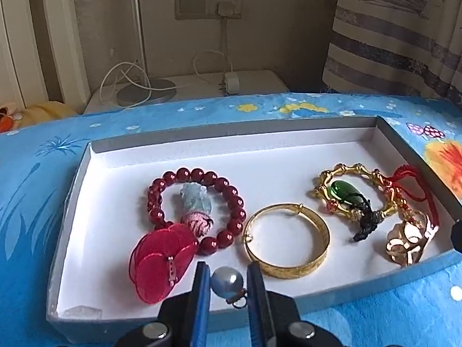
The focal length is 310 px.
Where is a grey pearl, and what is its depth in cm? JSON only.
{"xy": [225, 281], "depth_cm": 11.9}
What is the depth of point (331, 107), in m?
0.363
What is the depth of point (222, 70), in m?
0.827
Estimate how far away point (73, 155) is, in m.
0.278
